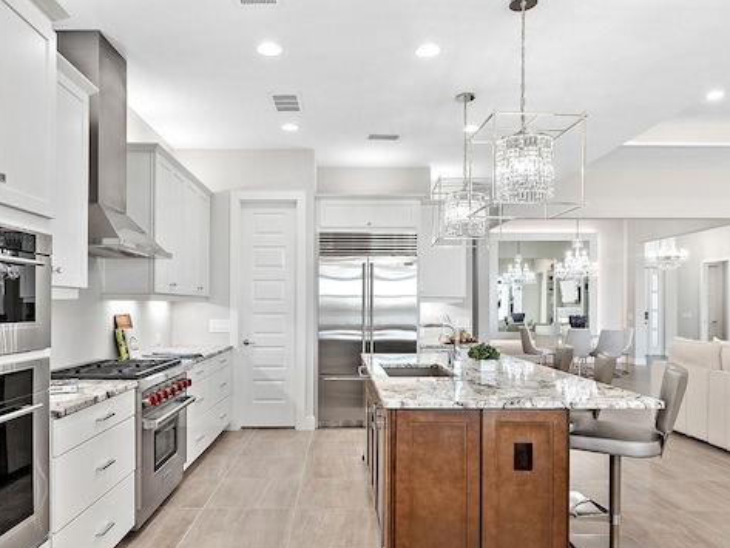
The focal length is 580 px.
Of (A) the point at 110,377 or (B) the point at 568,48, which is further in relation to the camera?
(B) the point at 568,48

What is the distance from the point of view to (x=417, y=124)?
522cm

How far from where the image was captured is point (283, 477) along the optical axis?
418 cm

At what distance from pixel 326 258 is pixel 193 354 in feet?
6.05

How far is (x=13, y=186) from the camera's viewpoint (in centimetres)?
201

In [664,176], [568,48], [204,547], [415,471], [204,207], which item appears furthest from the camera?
[664,176]

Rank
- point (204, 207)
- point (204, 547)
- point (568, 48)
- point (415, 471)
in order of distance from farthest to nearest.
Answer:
point (204, 207) → point (568, 48) → point (204, 547) → point (415, 471)

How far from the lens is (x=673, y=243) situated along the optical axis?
1214cm

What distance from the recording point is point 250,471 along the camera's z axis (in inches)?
170

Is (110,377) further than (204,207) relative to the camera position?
No

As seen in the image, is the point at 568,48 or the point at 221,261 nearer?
the point at 568,48

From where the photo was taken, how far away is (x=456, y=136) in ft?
18.4

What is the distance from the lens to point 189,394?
13.7 ft

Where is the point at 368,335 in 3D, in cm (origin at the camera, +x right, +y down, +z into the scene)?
(3, 64, 591)

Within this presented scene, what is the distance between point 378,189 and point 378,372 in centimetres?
356

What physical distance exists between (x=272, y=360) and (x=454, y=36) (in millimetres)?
3558

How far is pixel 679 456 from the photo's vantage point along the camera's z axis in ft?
16.0

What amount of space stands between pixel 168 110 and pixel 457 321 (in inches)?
161

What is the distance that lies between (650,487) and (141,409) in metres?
3.44

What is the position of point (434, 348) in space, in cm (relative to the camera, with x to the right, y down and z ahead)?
(67, 73, 565)

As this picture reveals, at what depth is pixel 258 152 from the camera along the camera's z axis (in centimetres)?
600

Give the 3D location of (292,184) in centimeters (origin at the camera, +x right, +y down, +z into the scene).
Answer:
(-75, -91, 599)

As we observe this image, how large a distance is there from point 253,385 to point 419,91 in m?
3.24
